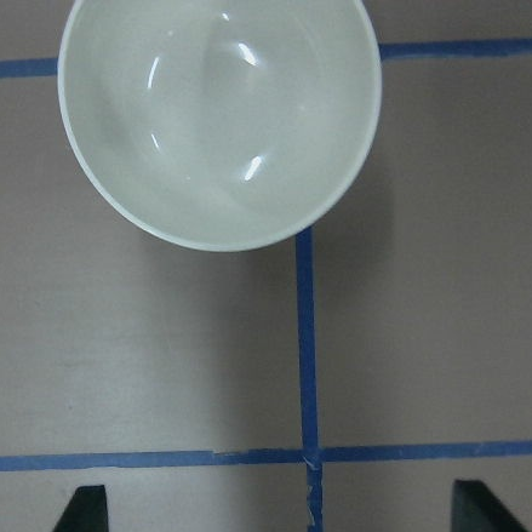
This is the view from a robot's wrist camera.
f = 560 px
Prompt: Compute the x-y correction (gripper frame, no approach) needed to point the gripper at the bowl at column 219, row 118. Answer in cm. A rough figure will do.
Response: left: 2 centimetres and up: 14 centimetres

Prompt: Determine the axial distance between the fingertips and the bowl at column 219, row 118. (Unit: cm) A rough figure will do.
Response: about 18 centimetres

